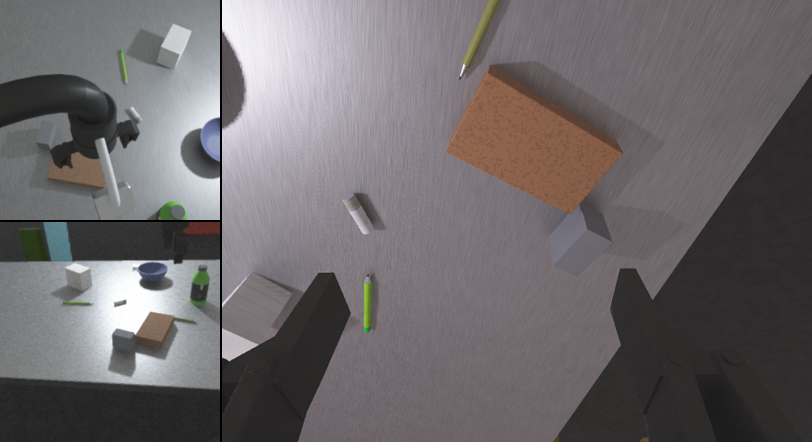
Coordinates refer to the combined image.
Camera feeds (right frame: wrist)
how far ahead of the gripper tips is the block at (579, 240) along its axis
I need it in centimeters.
approx. 18.8cm
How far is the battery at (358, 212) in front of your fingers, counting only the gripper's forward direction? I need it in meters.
approx. 0.233m
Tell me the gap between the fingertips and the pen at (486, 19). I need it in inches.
approx. 9.5in
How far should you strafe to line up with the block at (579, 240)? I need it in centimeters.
right by 8.7cm
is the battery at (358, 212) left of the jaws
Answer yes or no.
yes
